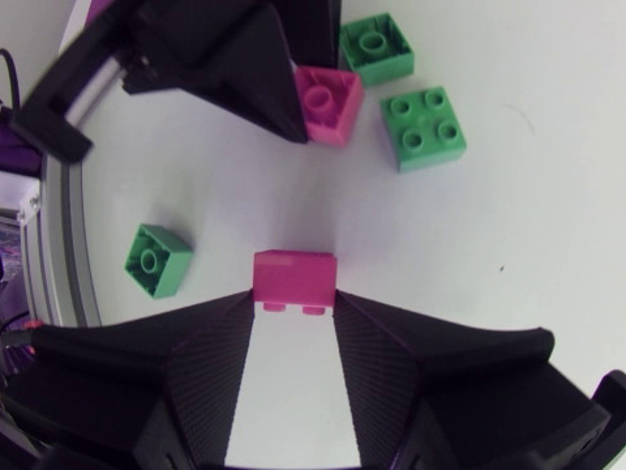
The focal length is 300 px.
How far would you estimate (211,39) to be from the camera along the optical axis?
6.2 centimetres

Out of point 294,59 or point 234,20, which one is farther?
point 294,59

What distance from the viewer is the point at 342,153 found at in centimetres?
14.2

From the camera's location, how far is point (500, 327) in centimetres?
11.7

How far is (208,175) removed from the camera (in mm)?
162

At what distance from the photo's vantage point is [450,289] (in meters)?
0.126

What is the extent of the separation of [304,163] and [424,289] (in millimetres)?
84

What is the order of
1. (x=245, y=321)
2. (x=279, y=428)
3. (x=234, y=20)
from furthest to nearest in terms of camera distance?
(x=279, y=428), (x=245, y=321), (x=234, y=20)

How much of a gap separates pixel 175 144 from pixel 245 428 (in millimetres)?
185

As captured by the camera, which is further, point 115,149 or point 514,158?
point 115,149

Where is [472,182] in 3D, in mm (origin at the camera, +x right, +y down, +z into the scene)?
(76, -24, 124)

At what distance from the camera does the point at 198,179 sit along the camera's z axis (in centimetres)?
16.4

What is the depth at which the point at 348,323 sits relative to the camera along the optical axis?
90mm

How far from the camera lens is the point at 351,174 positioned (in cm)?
14.0

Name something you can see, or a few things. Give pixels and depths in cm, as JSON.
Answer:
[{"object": "small red brick", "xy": [294, 273], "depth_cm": 10.8}]

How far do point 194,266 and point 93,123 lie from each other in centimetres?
18.4

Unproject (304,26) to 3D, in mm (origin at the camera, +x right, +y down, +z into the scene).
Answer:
(-3, -88, 104)

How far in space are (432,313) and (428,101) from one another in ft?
0.310
